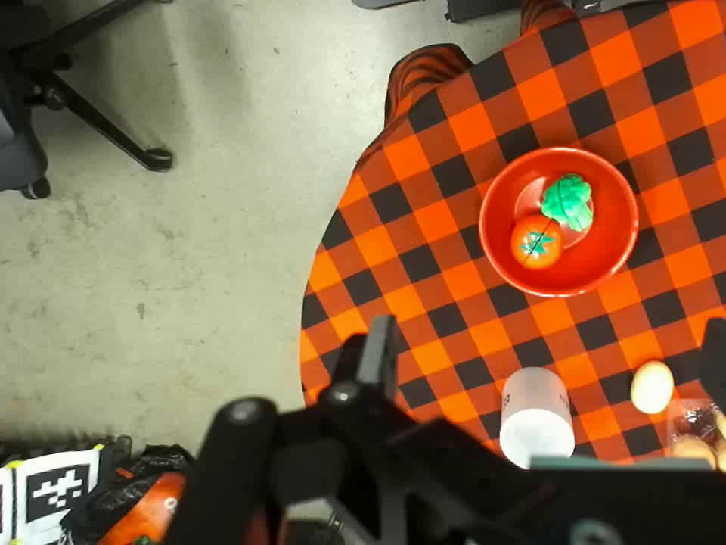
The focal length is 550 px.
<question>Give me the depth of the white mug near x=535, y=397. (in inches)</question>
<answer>about 25.5 in</answer>
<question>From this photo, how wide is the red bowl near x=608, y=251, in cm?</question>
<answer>about 16.8 cm</answer>
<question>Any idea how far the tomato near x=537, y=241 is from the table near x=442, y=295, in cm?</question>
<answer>about 14.9 cm</answer>
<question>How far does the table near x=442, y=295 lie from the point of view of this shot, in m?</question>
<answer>about 0.709 m</answer>
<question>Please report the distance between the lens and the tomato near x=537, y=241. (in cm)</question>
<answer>about 63.1 cm</answer>
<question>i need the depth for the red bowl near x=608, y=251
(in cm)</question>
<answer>about 61.9 cm</answer>
